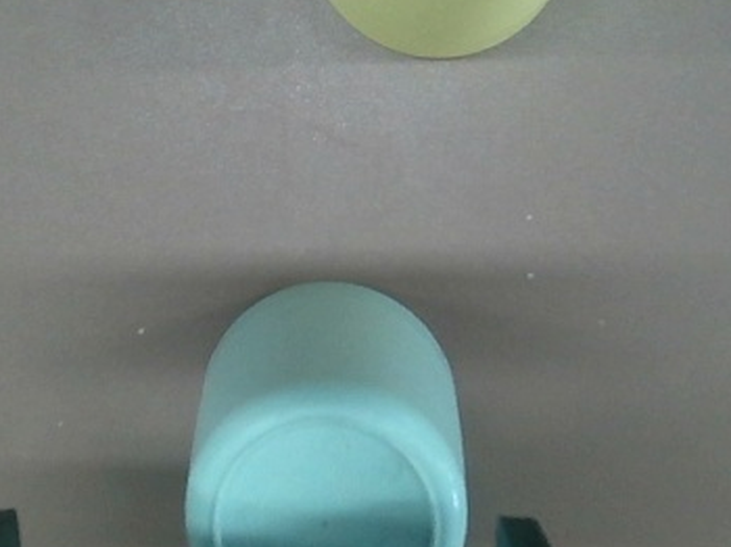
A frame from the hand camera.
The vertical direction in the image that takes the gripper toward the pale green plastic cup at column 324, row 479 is up.
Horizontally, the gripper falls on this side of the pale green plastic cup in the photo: left
